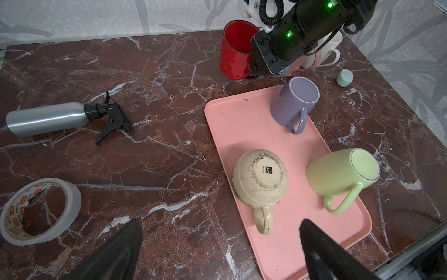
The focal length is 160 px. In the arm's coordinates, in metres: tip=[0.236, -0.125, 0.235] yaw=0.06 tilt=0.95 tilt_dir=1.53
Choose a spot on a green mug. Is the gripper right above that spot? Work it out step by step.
Green mug: at (341, 174)
Spot straight below the gripper: (203, 228)
Offset right in the image ≈ 0.243 m
Offset up in the image ≈ 0.081 m
Image right, in the arm's axes = (cos(yaw), sin(yaw)) = (cos(0.06), sin(0.06)) = (0.998, 0.060)
Image up, in the arm's axes = (-sin(yaw), cos(yaw)) = (-0.060, 0.998)
Move = offset right × image right + offset up × image up = 0.243 × (0.998, 0.060) + 0.081 × (-0.060, 0.998) = (0.238, 0.095) m
Target = tip + move = (0.236, -0.125) + (0.238, 0.095) = (0.474, -0.030) m
Length of the move = √(0.238² + 0.095²) = 0.256 m
Lined up (within 0.02 m)? 0.256 ≥ 0.02, so no
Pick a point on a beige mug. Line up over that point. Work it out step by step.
Beige mug: at (259, 179)
Spot straight below the gripper: (203, 228)
Offset right in the image ≈ 0.083 m
Offset up in the image ≈ 0.066 m
Image right, in the arm's axes = (cos(yaw), sin(yaw)) = (cos(0.06), sin(0.06)) = (0.998, 0.060)
Image up, in the arm's axes = (-sin(yaw), cos(yaw)) = (-0.060, 0.998)
Move = offset right × image right + offset up × image up = 0.083 × (0.998, 0.060) + 0.066 × (-0.060, 0.998) = (0.079, 0.071) m
Target = tip + move = (0.236, -0.125) + (0.079, 0.071) = (0.315, -0.054) m
Length of the move = √(0.079² + 0.071²) = 0.106 m
Lined up already (within 0.02 m)? 0.106 ≥ 0.02, so no
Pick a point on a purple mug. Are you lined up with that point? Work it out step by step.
Purple mug: at (293, 104)
Spot straight below the gripper: (203, 228)
Offset right in the image ≈ 0.186 m
Offset up in the image ≈ 0.229 m
Image right, in the arm's axes = (cos(yaw), sin(yaw)) = (cos(0.06), sin(0.06)) = (0.998, 0.060)
Image up, in the arm's axes = (-sin(yaw), cos(yaw)) = (-0.060, 0.998)
Move = offset right × image right + offset up × image up = 0.186 × (0.998, 0.060) + 0.229 × (-0.060, 0.998) = (0.172, 0.240) m
Target = tip + move = (0.236, -0.125) + (0.172, 0.240) = (0.408, 0.115) m
Length of the move = √(0.172² + 0.240²) = 0.295 m
Lined up (within 0.02 m)? 0.295 ≥ 0.02, so no
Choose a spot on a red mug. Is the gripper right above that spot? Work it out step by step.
Red mug: at (236, 55)
Spot straight below the gripper: (203, 228)
Offset right in the image ≈ 0.047 m
Offset up in the image ≈ 0.303 m
Image right, in the arm's axes = (cos(yaw), sin(yaw)) = (cos(0.06), sin(0.06)) = (0.998, 0.060)
Image up, in the arm's axes = (-sin(yaw), cos(yaw)) = (-0.060, 0.998)
Move = offset right × image right + offset up × image up = 0.047 × (0.998, 0.060) + 0.303 × (-0.060, 0.998) = (0.029, 0.305) m
Target = tip + move = (0.236, -0.125) + (0.029, 0.305) = (0.265, 0.180) m
Length of the move = √(0.029² + 0.305²) = 0.306 m
Lined up (within 0.02 m)? 0.306 ≥ 0.02, so no
